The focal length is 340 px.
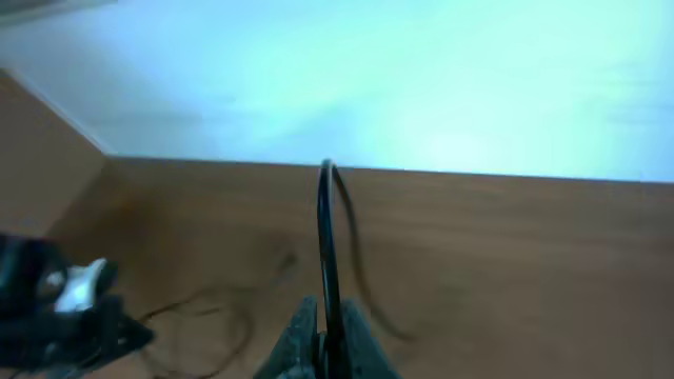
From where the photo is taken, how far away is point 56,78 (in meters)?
0.713

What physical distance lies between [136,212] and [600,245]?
865mm

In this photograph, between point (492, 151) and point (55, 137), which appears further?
point (55, 137)

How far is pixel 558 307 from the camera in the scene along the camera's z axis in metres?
0.418

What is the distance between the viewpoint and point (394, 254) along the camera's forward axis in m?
0.527

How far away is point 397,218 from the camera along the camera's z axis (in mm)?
564

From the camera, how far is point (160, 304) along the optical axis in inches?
23.44

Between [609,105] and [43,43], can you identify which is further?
[43,43]

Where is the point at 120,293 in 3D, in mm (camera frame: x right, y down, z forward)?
(-402, 198, 638)

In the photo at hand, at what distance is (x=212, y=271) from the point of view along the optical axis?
0.608 metres

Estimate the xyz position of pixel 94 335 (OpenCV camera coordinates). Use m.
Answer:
(-0.269, 0.165, 0.380)

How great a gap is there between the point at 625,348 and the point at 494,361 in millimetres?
138

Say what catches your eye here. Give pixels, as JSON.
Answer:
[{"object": "single cable", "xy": [324, 242]}]

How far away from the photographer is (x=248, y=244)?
0.620 metres

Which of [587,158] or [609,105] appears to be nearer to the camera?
[609,105]

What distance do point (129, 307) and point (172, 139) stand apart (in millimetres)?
368

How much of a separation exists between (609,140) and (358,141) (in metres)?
0.356

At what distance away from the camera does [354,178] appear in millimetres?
645
